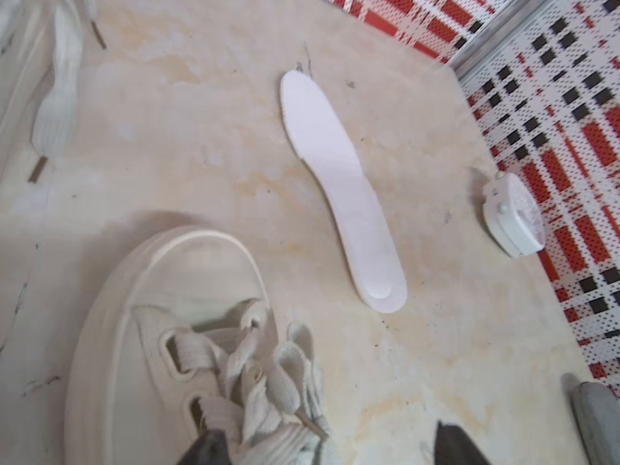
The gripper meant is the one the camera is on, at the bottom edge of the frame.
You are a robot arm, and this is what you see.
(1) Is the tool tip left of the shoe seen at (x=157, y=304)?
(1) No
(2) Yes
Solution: (1)
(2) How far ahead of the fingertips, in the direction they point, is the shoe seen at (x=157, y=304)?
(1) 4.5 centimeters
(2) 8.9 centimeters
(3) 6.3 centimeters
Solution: (2)
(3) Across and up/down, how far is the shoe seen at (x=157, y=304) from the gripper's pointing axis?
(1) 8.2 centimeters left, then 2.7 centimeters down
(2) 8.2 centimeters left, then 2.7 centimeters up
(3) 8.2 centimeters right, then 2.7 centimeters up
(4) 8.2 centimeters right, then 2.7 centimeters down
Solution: (1)
